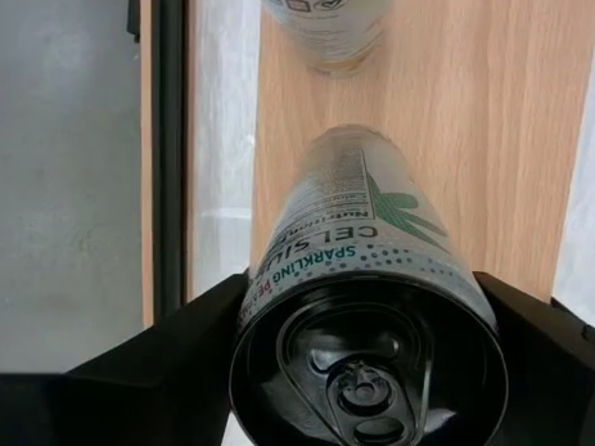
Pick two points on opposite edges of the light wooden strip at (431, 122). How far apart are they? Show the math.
Physical size: about 19.0 cm
Edges: (260, 101), (576, 141)
Size in pixels = sqrt((576 - 260)^2 + (141 - 101)^2) = 319 px
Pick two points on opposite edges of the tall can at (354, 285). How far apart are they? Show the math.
Physical size: about 4.7 cm
Edges: (251, 285), (478, 285)
Size in pixels = 478 - 251 = 227 px
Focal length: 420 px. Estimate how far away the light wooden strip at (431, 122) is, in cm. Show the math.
Distance = focal length * physical size / size in pixels = 420 * 19.0 / 319 = 25.0 cm
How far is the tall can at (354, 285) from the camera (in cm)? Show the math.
Distance = focal length * physical size / size in pixels = 420 * 4.7 / 227 = 8.7 cm
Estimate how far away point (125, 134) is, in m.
1.139
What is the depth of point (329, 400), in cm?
8.5
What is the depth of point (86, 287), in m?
1.224
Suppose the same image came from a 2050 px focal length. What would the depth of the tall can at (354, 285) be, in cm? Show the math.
Distance = focal length * physical size / size in pixels = 2050 * 4.7 / 227 = 42.4 cm
